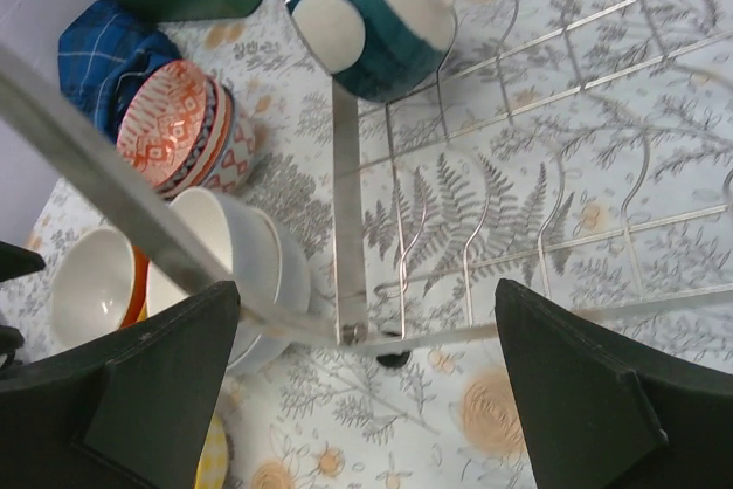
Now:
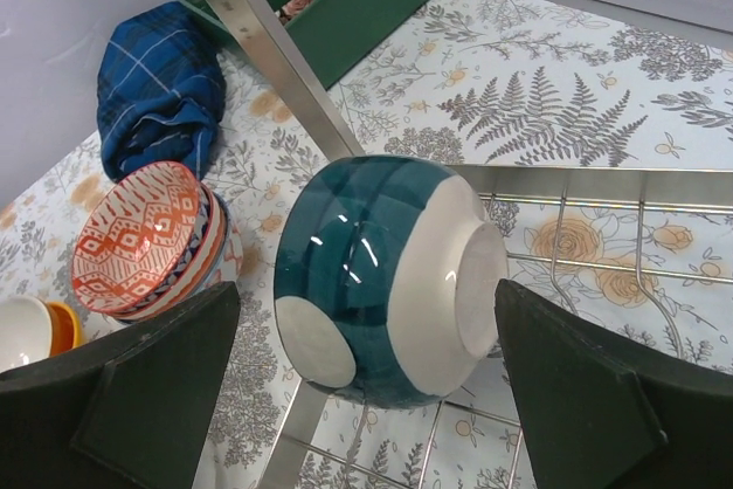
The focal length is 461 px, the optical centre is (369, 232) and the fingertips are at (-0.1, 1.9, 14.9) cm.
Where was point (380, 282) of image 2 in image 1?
out of view
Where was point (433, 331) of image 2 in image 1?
out of view
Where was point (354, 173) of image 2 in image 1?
out of view
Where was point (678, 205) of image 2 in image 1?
out of view
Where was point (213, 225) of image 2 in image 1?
[220, 103]
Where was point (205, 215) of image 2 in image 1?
[212, 98]
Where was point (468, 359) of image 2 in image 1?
[443, 11]
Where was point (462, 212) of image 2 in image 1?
out of view
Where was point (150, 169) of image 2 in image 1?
[149, 82]
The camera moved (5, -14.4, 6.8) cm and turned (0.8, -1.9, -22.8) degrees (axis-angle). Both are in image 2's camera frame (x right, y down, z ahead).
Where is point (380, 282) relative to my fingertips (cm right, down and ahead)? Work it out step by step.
Match in image 1: out of view, so can't triangulate
Depth by eye ≈ 15.8 cm
Right of the camera = (x − centre x) × depth ÷ focal length = (380 − 369) × 15.8 ÷ 461 = 0.4 cm
Down from the camera = (y − centre y) × depth ÷ focal length = (282 − 232) × 15.8 ÷ 461 = 1.7 cm
Offset = (right, down, depth) − fingertips = (0.4, 1.7, 15.8) − (-0.1, 1.9, 14.9) = (0.5, -0.2, 0.9) cm
Between the fingers? maybe
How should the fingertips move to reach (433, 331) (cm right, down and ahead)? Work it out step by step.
Match in image 1: out of view, so can't triangulate
Depth by eye ≈ 16.3 cm
Right of the camera = (x − centre x) × depth ÷ focal length = (433 − 369) × 16.3 ÷ 461 = 2.3 cm
Down from the camera = (y − centre y) × depth ÷ focal length = (331 − 232) × 16.3 ÷ 461 = 3.5 cm
Offset = (right, down, depth) − fingertips = (2.3, 3.5, 16.3) − (-0.1, 1.9, 14.9) = (2.4, 1.6, 1.4) cm
Between the fingers? no
